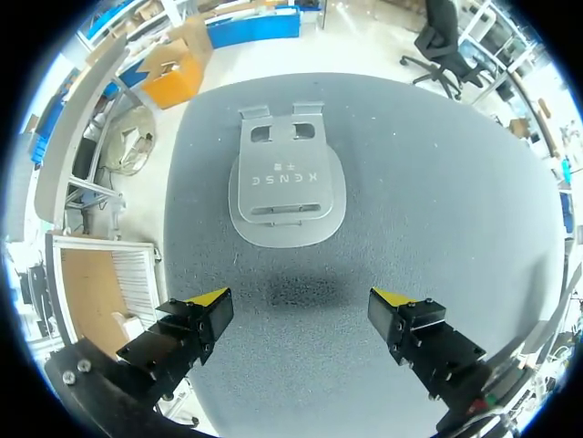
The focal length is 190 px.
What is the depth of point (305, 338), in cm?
12.7
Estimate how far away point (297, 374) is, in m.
0.123
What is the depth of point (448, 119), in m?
0.153
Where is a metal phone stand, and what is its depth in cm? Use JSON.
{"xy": [287, 216], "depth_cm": 11.5}
